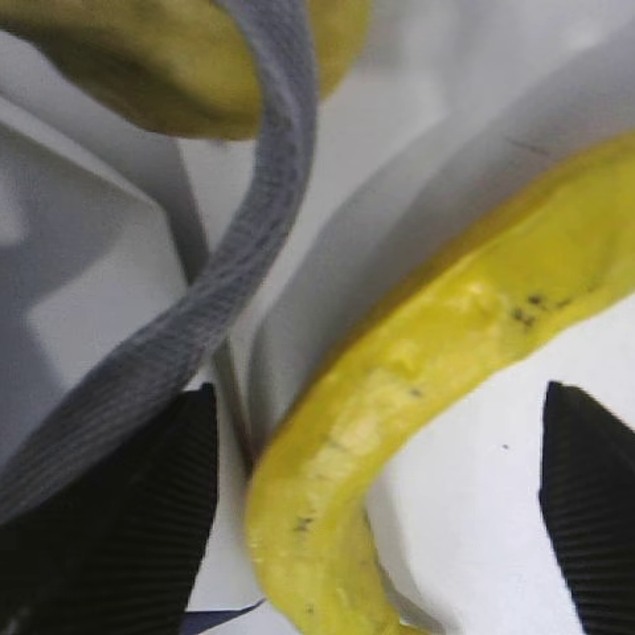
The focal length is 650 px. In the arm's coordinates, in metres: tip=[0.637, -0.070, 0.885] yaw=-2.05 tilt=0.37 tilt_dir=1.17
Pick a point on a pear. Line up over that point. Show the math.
Pear: at (154, 66)
Going straight down, the gripper lands at: (420, 350)
Gap right in the picture ≈ -0.048 m
Gap up in the picture ≈ 0.060 m
Picture right, in the arm's axes = (cos(yaw), sin(yaw)) = (cos(-2.05), sin(-2.05)) = (-0.461, -0.887)
Picture up, in the arm's axes = (-sin(yaw), cos(yaw)) = (0.887, -0.461)
Move = gap right × picture right + gap up × picture up = -0.048 × (-0.461, -0.887) + 0.060 × (0.887, -0.461) = (0.075, 0.015) m
New position = tip + move = (0.637, -0.070) + (0.075, 0.015) = (0.712, -0.055) m
Length of the move = √(0.075² + 0.015²) = 0.076 m
Already lined up (within 0.02 m)? 0.076 ≥ 0.02, so no
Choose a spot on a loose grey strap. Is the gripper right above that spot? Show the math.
Loose grey strap: at (220, 279)
Going straight down, the gripper lands at: (420, 350)
Gap right in the picture ≈ -0.022 m
Gap up in the picture ≈ 0.031 m
Picture right, in the arm's axes = (cos(yaw), sin(yaw)) = (cos(-2.05), sin(-2.05)) = (-0.461, -0.887)
Picture up, in the arm's axes = (-sin(yaw), cos(yaw)) = (0.887, -0.461)
Move = gap right × picture right + gap up × picture up = -0.022 × (-0.461, -0.887) + 0.031 × (0.887, -0.461) = (0.038, 0.005) m
New position = tip + move = (0.637, -0.070) + (0.038, 0.005) = (0.675, -0.065) m
Length of the move = √(0.038² + 0.005²) = 0.038 m
Lined up (within 0.02 m)? 0.038 ≥ 0.02, so no
